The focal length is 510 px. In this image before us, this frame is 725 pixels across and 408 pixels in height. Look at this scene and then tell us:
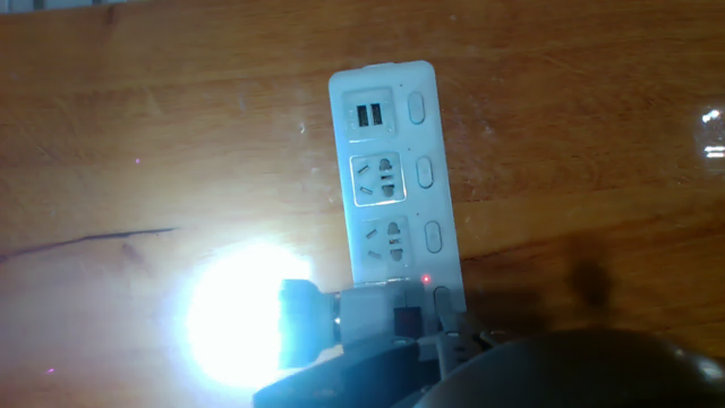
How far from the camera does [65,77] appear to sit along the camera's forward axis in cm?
37.4

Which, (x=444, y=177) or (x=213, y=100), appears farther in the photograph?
(x=213, y=100)

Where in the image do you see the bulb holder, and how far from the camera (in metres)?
(380, 315), 0.268 metres

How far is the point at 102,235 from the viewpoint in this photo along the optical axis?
36.8 centimetres

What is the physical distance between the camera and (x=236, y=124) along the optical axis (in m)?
0.368

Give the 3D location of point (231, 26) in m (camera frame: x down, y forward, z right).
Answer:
(-0.130, 0.371, -0.100)

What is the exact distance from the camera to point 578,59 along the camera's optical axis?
36.0 cm

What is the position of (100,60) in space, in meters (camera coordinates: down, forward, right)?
(-0.106, 0.374, -0.196)

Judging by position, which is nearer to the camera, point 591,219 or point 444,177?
point 444,177

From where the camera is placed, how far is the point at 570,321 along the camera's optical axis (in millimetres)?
353

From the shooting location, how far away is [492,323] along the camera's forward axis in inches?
13.95

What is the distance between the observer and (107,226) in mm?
369

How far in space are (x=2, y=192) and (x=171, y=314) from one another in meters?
0.153

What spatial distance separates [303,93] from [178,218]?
0.126m

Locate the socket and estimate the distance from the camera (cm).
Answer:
[390, 170], 32.9 cm

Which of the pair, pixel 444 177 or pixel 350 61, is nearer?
pixel 444 177

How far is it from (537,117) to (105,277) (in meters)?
0.326

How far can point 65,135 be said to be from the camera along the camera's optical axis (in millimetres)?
373

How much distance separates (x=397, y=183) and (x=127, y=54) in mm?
220
